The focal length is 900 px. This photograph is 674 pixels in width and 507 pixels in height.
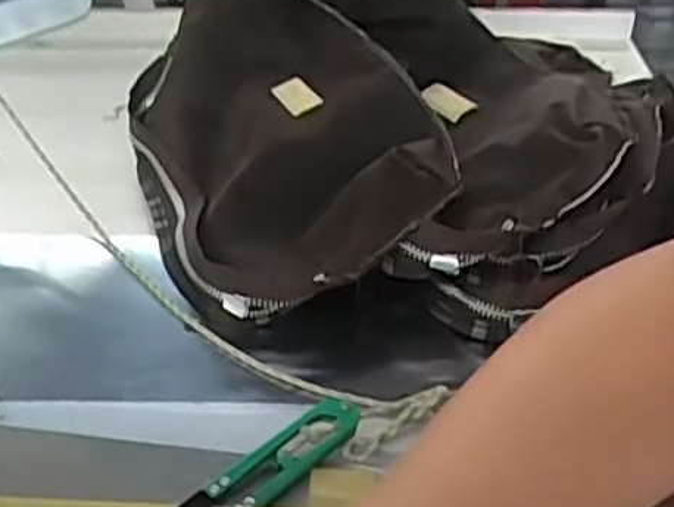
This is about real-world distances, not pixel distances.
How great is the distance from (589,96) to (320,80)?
14.2 centimetres

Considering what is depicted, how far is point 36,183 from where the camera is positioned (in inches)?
21.59

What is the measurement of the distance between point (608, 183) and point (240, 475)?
0.212m

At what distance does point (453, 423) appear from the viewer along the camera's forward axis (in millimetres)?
301

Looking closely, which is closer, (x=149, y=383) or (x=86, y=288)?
(x=149, y=383)

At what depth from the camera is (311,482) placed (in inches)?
13.60

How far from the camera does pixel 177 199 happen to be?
49.7 cm

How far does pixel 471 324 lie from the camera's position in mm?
413

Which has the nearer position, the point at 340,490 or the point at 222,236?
the point at 340,490

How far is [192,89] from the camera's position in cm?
52.5

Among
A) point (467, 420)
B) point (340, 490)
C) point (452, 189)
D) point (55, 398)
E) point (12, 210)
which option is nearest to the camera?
point (467, 420)

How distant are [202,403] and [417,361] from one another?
11.7 centimetres

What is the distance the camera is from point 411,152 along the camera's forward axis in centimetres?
43.1

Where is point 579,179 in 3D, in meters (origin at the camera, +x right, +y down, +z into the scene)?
(0.109, -0.033, 0.414)

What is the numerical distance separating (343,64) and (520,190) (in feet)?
0.447

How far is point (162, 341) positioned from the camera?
41.4 centimetres

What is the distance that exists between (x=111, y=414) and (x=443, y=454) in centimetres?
15.5

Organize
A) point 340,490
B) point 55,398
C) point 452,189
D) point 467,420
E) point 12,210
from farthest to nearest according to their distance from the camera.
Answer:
1. point 12,210
2. point 452,189
3. point 55,398
4. point 340,490
5. point 467,420

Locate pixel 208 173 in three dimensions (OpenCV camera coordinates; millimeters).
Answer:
(-70, -44, 489)

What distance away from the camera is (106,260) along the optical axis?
0.460 m

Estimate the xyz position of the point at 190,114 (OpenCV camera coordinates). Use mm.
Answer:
(-85, -81, 521)

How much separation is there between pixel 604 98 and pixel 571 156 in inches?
2.34

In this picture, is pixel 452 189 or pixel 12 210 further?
pixel 12 210
